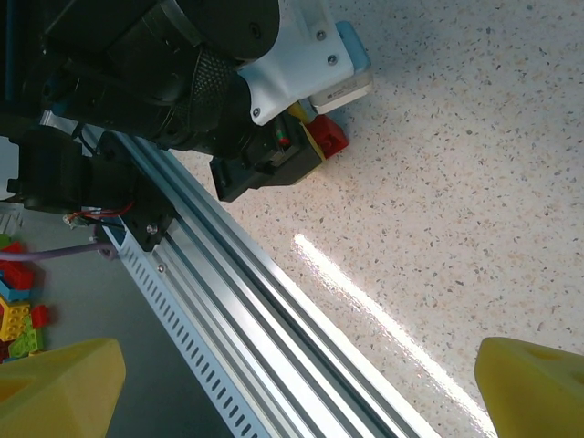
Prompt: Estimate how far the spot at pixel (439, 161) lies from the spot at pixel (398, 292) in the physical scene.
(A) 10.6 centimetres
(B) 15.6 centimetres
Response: A

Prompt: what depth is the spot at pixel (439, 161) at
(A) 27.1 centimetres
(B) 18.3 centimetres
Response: A

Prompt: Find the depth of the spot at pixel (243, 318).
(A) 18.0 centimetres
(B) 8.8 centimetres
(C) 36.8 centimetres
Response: C

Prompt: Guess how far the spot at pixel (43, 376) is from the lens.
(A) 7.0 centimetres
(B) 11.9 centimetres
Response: A

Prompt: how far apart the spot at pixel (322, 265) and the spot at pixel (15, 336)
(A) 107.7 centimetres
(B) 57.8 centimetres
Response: B

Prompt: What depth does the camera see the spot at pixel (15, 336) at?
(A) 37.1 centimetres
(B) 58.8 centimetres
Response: B

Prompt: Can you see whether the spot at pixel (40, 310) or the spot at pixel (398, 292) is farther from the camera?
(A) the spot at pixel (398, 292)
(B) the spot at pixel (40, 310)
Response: B

